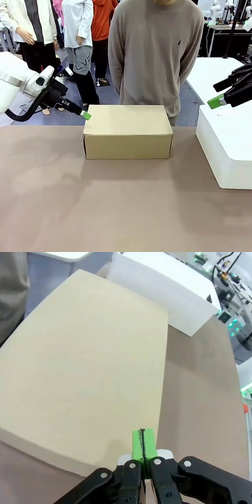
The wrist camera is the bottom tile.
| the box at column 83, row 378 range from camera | 222 millimetres. |
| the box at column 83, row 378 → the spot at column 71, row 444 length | 79 millimetres. |
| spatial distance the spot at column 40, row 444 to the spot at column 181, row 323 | 529 millimetres. |
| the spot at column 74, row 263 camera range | 642 millimetres. |
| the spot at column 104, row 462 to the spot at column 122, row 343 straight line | 171 millimetres. |
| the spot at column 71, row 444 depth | 176 millimetres. |
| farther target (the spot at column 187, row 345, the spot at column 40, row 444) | The spot at column 187, row 345. |
